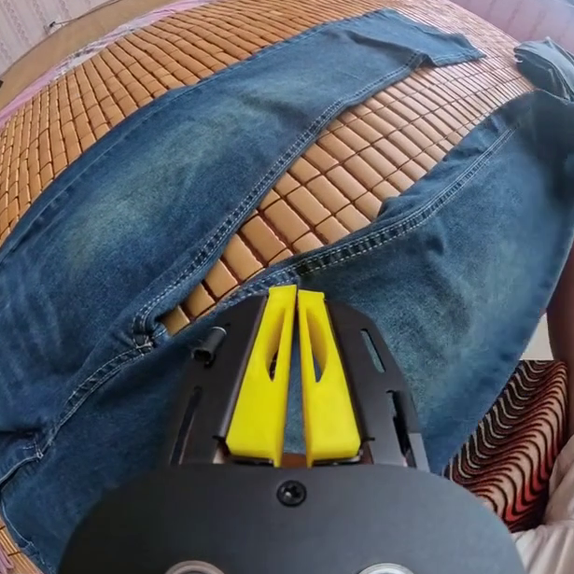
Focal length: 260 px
Q: Is the spot at pixel (387,87) less than 60 centimetres out from the lens? (yes/no)
A: Yes.
Q: From the camera, how far is the spot at pixel (112,291)? Measure in cm. A rough figure will do. Reply in plain English.
A: 26 centimetres from the camera.
Q: Quick one: depth of the spot at pixel (236,71)? Measure in cm. A rough figure will do. Reply in plain English.
A: Its depth is about 38 centimetres.
Q: At what distance from the camera does the spot at pixel (157,89) appear? Measure in cm. A rough figure will do. Reply in plain English.
A: Roughly 39 centimetres.
